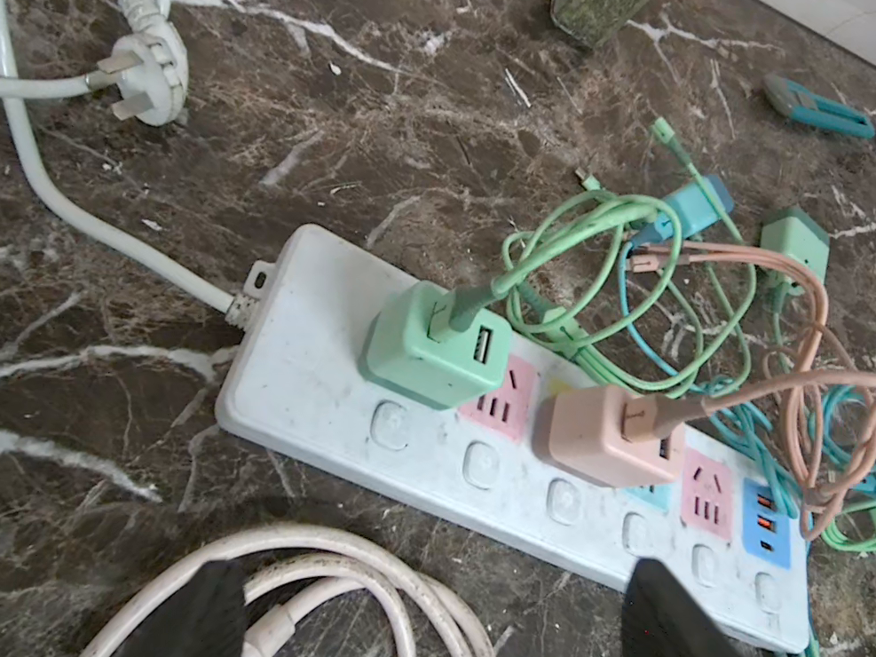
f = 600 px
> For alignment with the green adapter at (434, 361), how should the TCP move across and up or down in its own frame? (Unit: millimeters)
Right: 4 millimeters / down: 28 millimeters.
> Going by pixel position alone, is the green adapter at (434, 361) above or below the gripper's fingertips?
Above.
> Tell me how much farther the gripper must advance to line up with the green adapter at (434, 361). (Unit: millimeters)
98 millimeters.
